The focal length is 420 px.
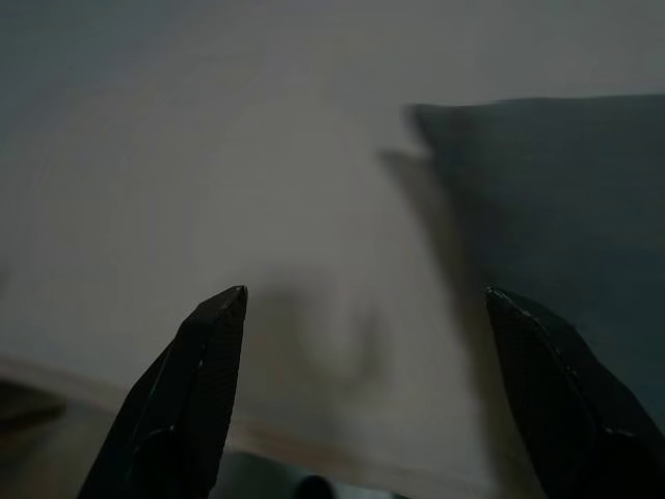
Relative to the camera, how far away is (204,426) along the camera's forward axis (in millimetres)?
77

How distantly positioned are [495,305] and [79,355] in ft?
0.778

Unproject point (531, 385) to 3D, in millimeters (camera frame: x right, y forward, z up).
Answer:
(43, 90, -31)

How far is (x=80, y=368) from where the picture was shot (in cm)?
24.1

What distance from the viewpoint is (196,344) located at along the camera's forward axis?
0.264 feet

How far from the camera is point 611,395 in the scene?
0.071 m

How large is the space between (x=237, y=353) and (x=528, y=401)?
0.215ft

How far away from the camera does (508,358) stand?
98 millimetres

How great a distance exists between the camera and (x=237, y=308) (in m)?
0.106

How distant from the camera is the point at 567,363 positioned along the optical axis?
3.03 inches

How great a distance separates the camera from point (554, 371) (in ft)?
0.262

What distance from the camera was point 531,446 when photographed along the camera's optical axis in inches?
3.28

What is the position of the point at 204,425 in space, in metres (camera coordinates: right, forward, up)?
(-0.023, 0.077, -0.034)

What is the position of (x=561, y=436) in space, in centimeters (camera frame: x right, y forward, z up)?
(4.2, 7.6, -3.5)
